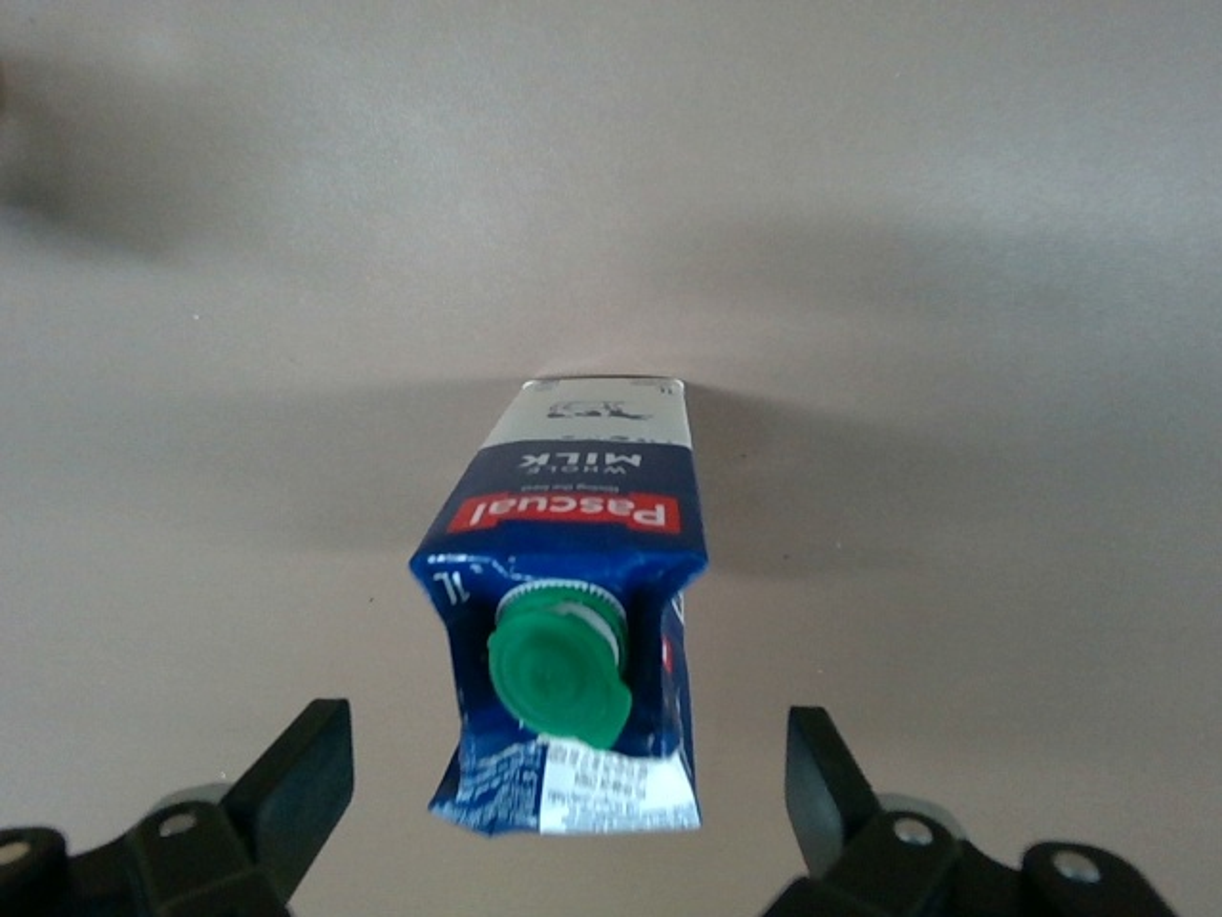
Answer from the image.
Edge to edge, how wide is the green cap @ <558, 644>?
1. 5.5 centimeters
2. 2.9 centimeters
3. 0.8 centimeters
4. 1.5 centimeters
2
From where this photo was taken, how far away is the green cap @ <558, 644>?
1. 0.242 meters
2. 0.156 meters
2
